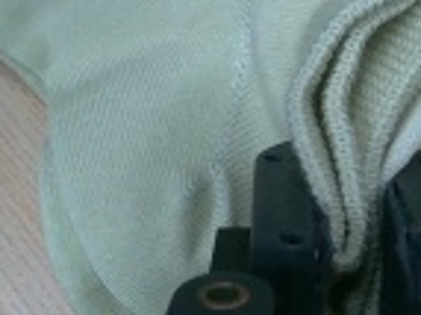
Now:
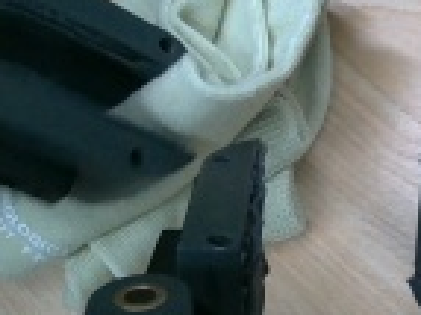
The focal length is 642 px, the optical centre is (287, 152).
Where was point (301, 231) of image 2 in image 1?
out of view
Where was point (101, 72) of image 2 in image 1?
moved
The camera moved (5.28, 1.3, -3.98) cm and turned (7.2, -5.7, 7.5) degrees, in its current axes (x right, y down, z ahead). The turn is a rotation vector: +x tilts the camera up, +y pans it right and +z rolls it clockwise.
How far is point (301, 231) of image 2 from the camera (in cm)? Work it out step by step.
In image 1: out of view, so can't triangulate
Depth by eye: about 13.7 cm
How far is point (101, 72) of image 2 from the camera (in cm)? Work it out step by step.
In image 1: it moved, so can't triangulate
Depth by eye: about 10.8 cm
